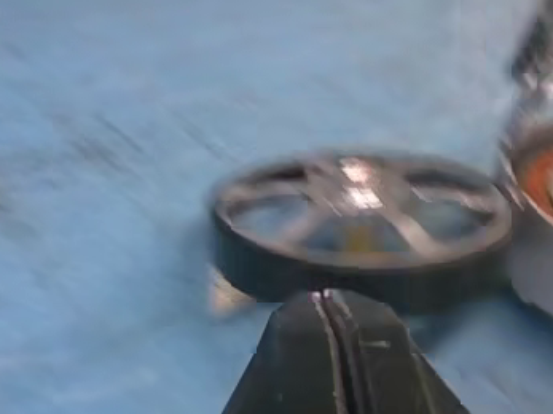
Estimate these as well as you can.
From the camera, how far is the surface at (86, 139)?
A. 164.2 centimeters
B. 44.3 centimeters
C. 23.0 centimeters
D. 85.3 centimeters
C
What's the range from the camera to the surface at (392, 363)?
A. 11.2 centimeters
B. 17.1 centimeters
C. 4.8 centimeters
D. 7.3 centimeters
D
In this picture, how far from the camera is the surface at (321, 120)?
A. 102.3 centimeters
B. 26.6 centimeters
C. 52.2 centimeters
B
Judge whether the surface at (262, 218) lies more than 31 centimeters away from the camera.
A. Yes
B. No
B
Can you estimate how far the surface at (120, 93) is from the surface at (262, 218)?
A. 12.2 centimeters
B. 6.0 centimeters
A
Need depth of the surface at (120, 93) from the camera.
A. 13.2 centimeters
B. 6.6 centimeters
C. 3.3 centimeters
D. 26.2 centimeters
D
